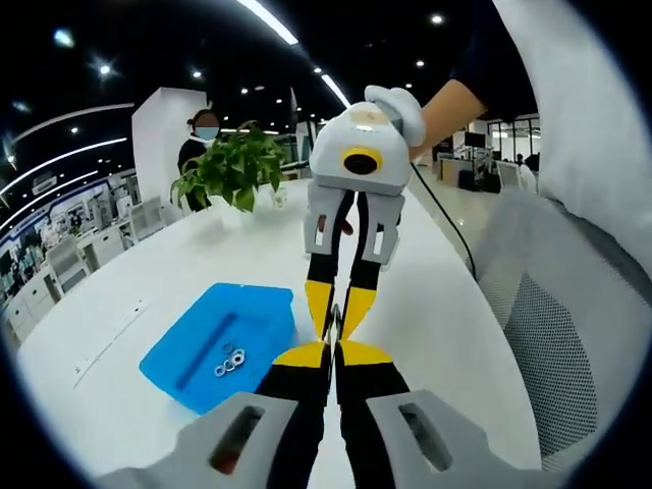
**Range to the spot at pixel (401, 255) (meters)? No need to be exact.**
0.39

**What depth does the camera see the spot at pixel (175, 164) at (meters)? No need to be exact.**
2.34

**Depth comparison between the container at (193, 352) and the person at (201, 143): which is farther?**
person

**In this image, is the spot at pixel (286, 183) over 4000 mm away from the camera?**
No

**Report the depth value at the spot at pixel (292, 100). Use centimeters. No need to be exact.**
162

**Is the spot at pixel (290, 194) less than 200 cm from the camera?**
Yes

